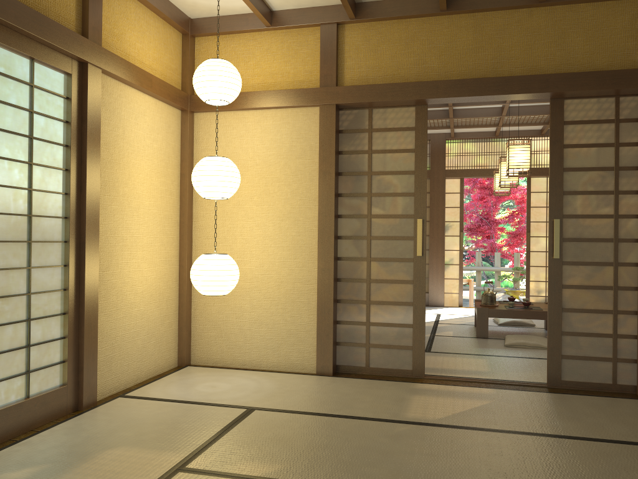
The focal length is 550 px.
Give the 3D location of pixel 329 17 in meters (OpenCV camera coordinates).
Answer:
(0.09, -1.82, 4.53)

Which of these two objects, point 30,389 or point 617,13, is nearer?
point 30,389

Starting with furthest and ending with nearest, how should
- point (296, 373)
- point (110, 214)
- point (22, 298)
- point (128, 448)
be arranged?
point (296, 373)
point (110, 214)
point (22, 298)
point (128, 448)

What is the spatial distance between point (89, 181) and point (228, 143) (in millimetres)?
1504

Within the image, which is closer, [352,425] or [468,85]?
[352,425]

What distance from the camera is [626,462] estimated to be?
278cm

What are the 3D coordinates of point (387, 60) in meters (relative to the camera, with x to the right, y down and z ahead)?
(0.56, -1.45, 4.48)

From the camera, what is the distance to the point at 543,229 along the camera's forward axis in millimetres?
9291

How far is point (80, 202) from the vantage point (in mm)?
3546

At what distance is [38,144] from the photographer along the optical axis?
3.23 meters

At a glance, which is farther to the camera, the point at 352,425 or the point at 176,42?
the point at 176,42

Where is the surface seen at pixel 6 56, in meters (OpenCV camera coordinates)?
(-1.70, -0.99, 3.00)

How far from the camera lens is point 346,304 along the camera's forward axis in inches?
184

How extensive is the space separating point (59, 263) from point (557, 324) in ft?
11.8

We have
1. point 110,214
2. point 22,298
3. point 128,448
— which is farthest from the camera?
point 110,214

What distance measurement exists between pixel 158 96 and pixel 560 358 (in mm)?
3733

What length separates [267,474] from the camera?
101 inches

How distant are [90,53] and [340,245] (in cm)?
236

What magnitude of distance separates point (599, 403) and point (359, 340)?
1.82 meters

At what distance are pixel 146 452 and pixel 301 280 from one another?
2099 mm

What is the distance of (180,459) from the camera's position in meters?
2.74

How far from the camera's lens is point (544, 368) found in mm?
4846

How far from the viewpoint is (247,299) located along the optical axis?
15.6ft
